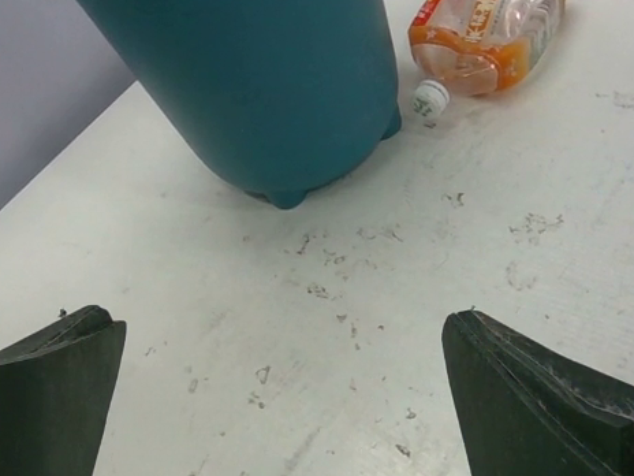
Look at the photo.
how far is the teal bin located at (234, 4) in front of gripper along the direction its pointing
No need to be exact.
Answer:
11 inches ahead.
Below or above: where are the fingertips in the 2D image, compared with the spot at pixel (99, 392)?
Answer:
In the 2D image, the fingertips are above the spot at pixel (99, 392).
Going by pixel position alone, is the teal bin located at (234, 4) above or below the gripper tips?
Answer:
In the camera image, the teal bin located at (234, 4) is above the gripper tips.
